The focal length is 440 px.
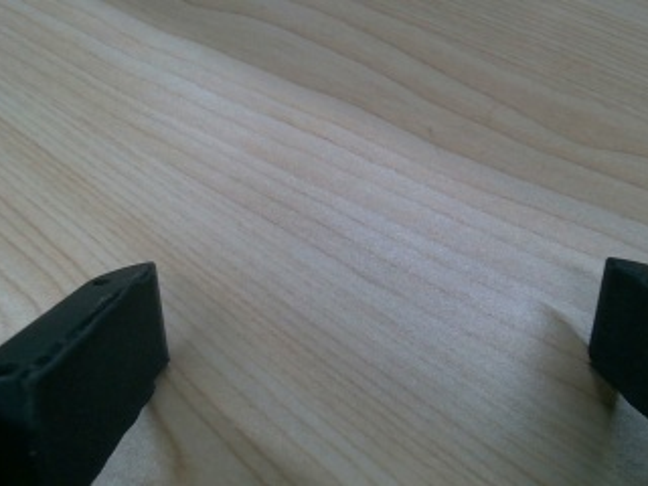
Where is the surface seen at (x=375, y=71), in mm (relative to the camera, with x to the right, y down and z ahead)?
(16, -53, 135)

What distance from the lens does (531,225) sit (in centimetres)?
10.9

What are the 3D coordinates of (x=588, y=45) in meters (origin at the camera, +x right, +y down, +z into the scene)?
(0.085, -0.064, 0.138)

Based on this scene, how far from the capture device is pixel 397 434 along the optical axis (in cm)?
8.8

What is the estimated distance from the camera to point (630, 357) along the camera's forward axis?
7.3 centimetres

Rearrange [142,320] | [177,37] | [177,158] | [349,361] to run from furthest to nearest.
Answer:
[177,37] > [177,158] > [349,361] > [142,320]

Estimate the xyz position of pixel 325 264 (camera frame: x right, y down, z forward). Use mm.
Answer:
(0, 5, 106)

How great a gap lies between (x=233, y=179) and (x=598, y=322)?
0.090 metres

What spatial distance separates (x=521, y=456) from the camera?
8.6 centimetres

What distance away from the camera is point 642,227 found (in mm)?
108

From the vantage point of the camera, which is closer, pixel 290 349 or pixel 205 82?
pixel 290 349

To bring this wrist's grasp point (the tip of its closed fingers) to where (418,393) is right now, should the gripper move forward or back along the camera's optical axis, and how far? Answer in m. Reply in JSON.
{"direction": "back", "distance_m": 0.020}

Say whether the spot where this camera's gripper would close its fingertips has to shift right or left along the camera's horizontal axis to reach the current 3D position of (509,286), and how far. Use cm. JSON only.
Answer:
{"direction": "right", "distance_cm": 3.1}

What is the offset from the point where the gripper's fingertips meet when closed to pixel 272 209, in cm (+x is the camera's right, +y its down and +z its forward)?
(-2.6, -1.5, 0.2)

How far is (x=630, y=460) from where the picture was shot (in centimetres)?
8.4

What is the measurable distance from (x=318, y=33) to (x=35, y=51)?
0.091 metres

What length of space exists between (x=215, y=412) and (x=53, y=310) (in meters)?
0.040

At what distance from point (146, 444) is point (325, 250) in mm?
56

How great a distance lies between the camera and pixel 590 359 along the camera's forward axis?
3.68 inches

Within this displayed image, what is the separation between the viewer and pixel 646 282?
0.069 m

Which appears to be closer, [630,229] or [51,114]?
[630,229]

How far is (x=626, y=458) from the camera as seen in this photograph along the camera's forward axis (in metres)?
0.085

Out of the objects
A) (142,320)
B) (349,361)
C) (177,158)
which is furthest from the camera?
(177,158)

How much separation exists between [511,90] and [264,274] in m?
0.092

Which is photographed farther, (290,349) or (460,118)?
(460,118)

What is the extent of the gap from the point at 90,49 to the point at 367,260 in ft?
0.376

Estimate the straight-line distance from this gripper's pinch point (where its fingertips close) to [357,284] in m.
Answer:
0.010
